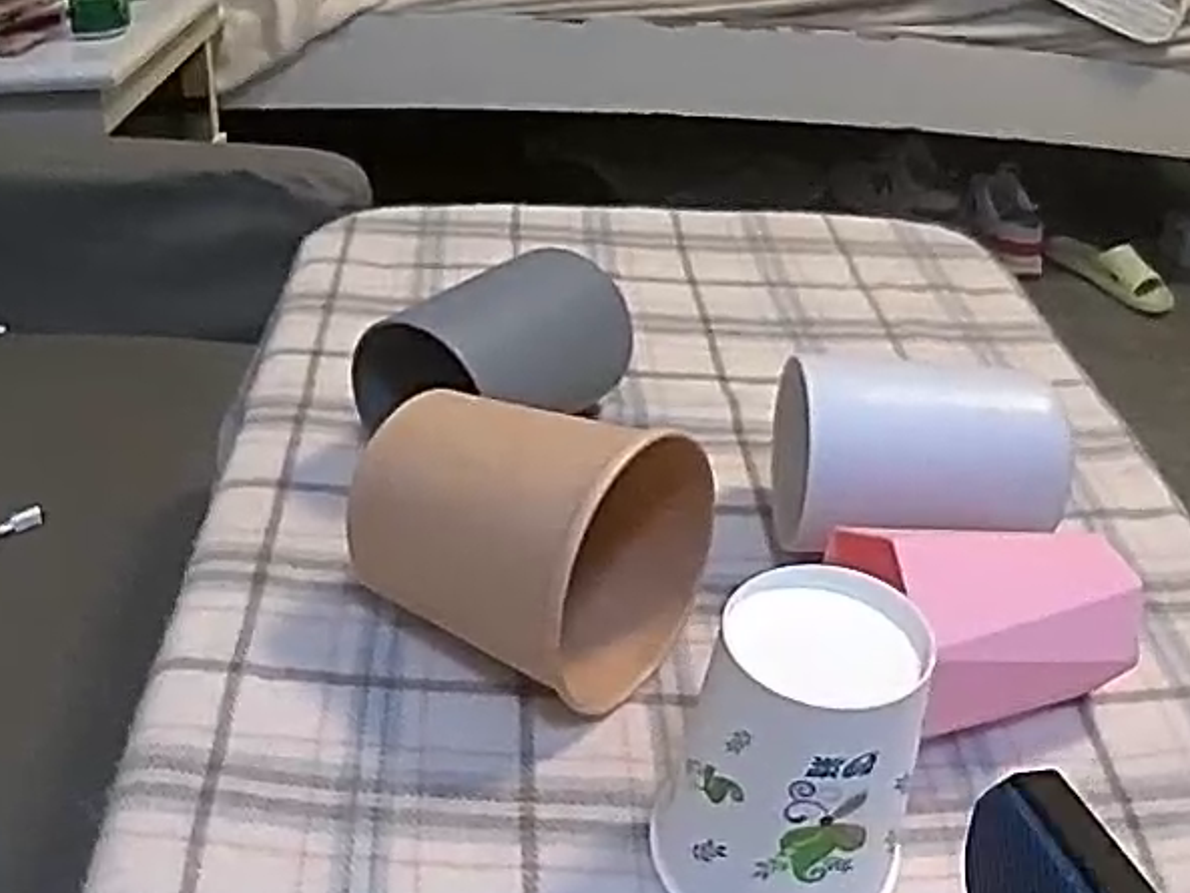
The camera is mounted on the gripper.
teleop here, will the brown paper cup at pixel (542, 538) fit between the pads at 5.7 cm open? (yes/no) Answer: no
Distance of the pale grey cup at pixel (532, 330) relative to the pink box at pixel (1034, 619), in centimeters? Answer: around 21.7 cm
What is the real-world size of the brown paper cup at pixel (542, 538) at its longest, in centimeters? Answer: around 11.6 cm
